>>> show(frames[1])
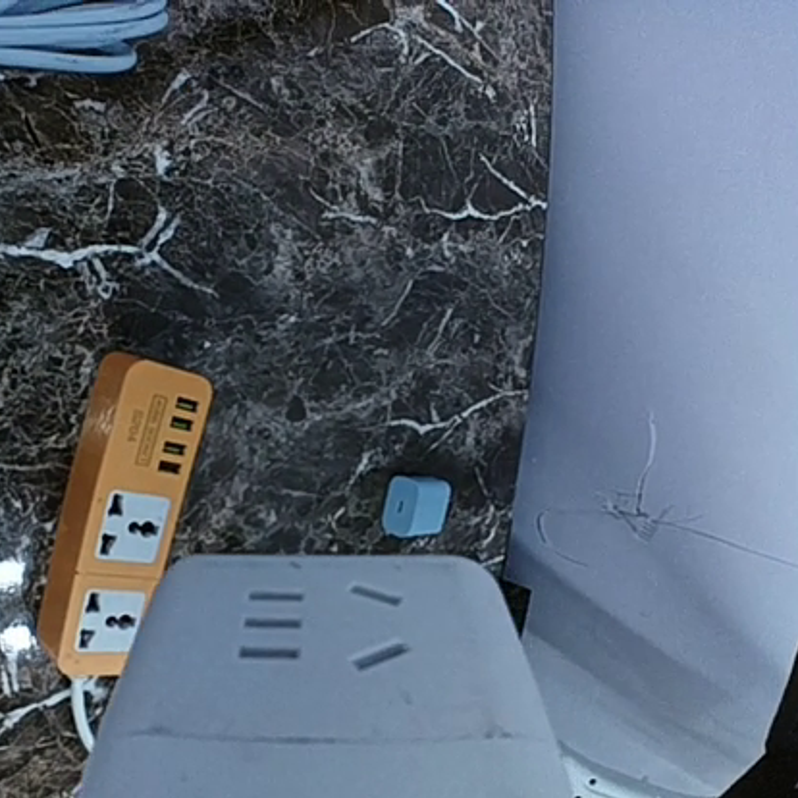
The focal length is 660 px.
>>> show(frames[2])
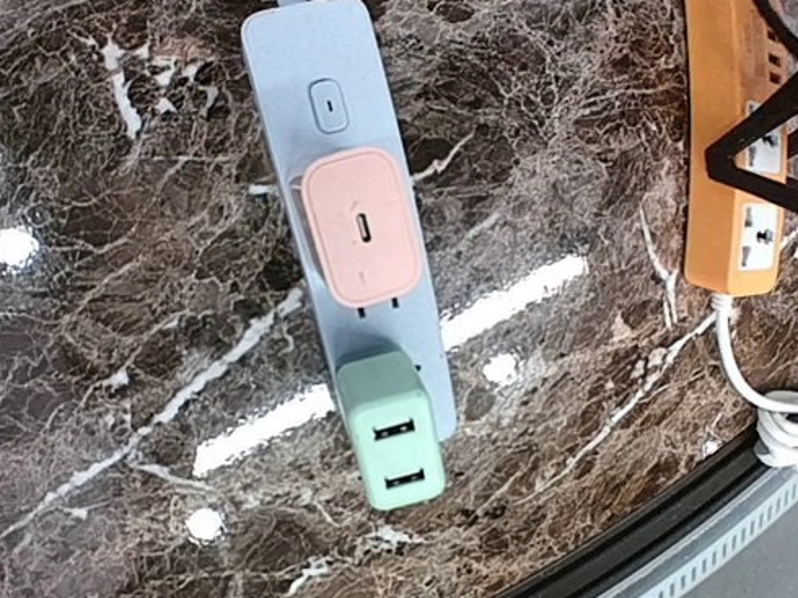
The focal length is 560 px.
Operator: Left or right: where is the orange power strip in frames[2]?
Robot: right
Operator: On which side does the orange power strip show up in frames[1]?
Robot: left
